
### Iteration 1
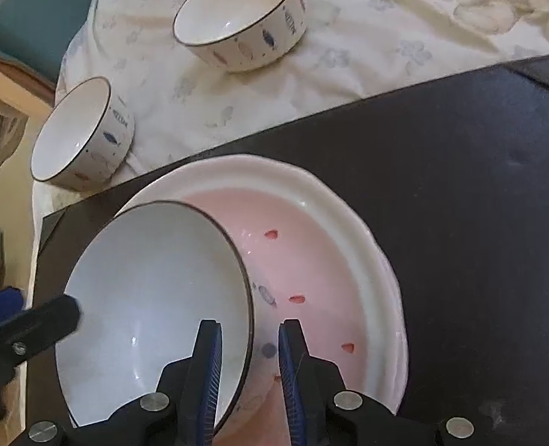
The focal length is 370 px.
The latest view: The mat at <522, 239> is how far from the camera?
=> 15.0 cm

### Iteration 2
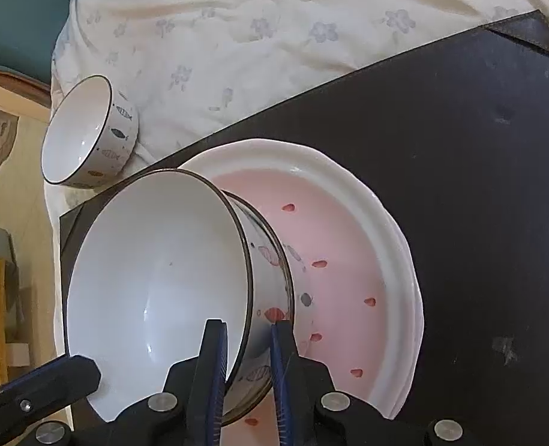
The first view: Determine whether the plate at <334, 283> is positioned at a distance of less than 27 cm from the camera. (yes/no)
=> yes
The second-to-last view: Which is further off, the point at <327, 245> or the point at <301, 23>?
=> the point at <301, 23>
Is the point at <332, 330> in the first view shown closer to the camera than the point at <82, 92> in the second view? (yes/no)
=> yes
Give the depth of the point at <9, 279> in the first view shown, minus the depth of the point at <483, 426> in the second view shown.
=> 107.6 cm
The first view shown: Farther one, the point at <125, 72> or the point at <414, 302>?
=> the point at <125, 72>
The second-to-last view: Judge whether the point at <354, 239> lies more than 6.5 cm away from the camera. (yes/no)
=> yes
